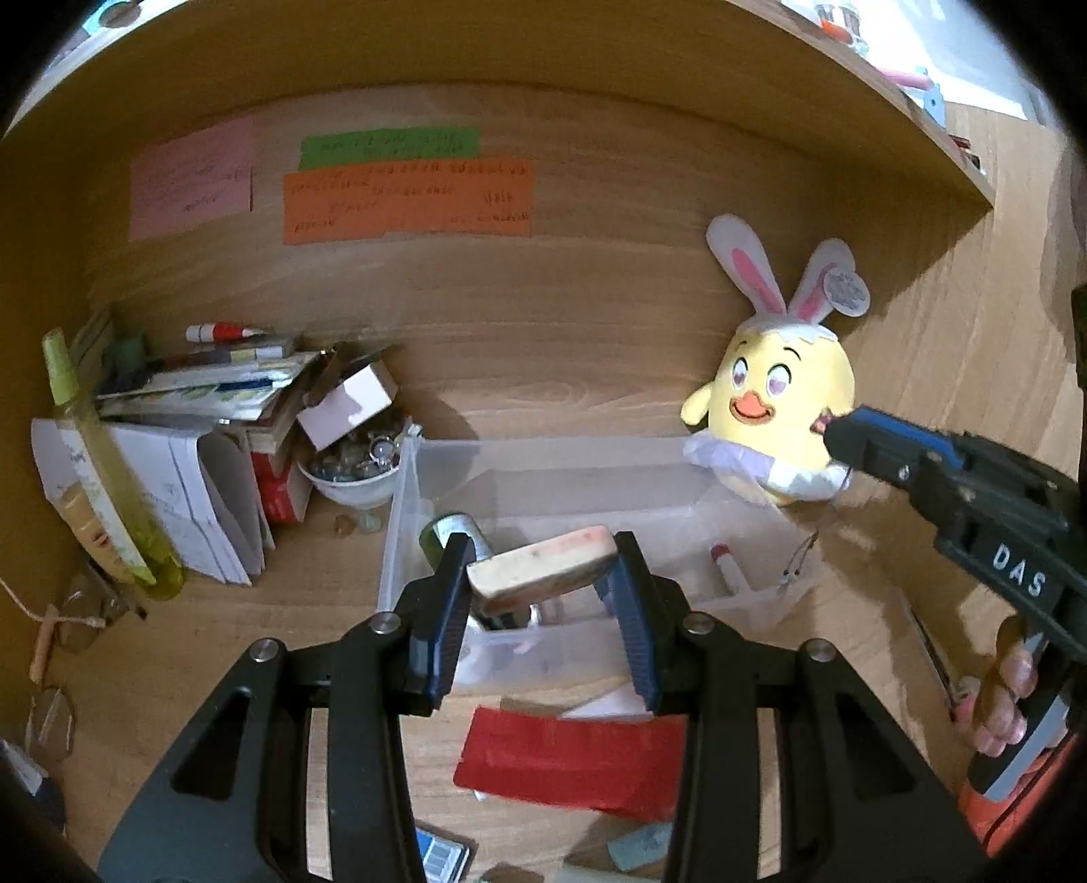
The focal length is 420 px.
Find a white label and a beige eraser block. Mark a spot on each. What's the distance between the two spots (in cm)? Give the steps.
White label: pixel (847, 293), depth ≈ 30.5 cm
Beige eraser block: pixel (530, 574), depth ≈ 10.3 cm
Difference in the image plane ≈ 34.4 cm
Depth difference = 30.5 - 10.3 = 20.2 cm
Distance = √(difference in the image plane² + depth difference²) = √(34.4² + 20.2²) = 39.9 cm
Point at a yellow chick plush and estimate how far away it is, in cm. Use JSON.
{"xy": [782, 375], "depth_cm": 31.0}
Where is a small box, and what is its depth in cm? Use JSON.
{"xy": [367, 390], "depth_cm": 28.8}
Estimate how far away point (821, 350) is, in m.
0.301
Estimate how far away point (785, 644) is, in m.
0.245
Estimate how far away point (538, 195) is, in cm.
30.2
